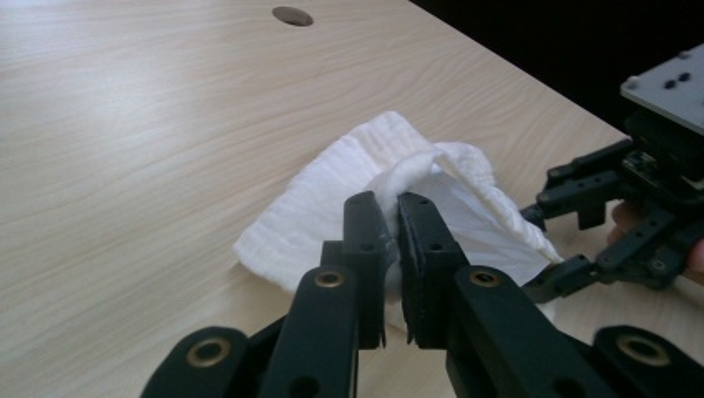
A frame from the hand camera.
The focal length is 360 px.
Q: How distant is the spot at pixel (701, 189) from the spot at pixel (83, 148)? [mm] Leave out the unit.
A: 363
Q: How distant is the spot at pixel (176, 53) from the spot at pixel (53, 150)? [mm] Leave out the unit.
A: 139
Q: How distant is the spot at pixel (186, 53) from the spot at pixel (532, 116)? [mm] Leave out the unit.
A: 381
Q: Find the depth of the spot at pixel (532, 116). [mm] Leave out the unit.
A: 429
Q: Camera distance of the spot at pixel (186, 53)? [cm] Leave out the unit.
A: 31.5
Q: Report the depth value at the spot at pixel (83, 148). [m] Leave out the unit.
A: 0.222
